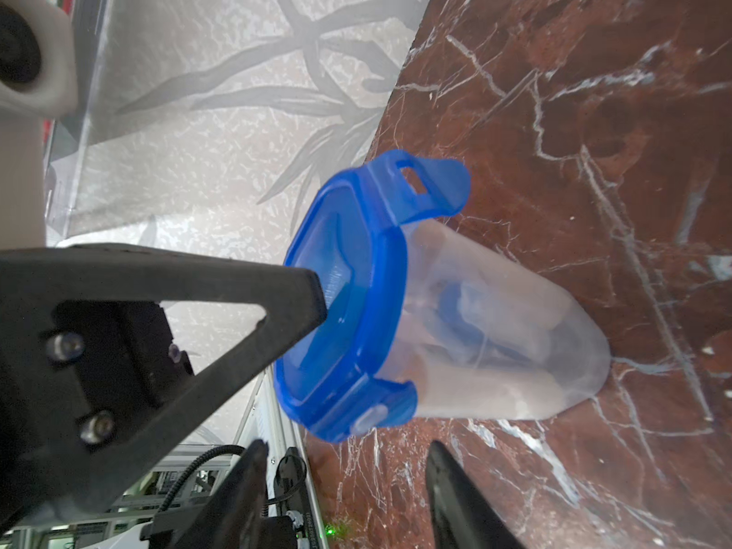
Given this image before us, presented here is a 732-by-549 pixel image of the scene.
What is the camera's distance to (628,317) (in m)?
0.159

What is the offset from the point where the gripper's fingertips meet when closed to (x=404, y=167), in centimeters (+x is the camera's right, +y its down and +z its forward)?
(1.9, -8.3, 0.6)

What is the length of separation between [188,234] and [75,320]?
43.5 centimetres

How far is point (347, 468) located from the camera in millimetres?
311

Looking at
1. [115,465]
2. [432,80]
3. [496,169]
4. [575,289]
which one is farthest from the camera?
[432,80]

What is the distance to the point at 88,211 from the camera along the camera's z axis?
0.393 metres

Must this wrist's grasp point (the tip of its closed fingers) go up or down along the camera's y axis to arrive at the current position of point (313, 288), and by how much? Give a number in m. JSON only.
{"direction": "up", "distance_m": 0.047}

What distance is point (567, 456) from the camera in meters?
0.165

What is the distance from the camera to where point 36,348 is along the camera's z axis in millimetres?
68

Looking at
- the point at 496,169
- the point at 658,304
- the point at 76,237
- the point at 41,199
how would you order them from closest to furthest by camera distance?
the point at 41,199, the point at 658,304, the point at 496,169, the point at 76,237

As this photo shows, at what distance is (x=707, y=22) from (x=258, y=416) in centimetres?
64.6

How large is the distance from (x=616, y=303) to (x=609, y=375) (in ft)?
0.110

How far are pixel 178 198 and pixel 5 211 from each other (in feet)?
1.272

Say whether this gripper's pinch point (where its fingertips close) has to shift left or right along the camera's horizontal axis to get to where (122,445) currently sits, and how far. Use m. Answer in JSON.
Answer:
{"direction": "left", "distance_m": 0.056}

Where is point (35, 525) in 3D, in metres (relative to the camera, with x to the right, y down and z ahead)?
(-0.084, 0.059, 0.071)

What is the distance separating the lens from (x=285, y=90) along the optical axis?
0.428m

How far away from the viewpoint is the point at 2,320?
6.5cm

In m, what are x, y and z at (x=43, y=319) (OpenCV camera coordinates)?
(-0.077, 0.010, 0.068)

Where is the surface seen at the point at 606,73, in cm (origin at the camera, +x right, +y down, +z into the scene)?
(14.2, -11.2, 19.6)

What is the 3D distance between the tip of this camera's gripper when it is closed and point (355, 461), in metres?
0.241

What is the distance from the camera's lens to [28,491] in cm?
7.0

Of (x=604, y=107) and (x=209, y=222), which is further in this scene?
(x=209, y=222)

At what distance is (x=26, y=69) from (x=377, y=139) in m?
0.377

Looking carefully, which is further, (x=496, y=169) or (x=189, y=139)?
(x=189, y=139)

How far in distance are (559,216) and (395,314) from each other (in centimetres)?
16.6

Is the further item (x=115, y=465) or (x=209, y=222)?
(x=209, y=222)

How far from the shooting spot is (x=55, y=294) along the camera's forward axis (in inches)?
2.68
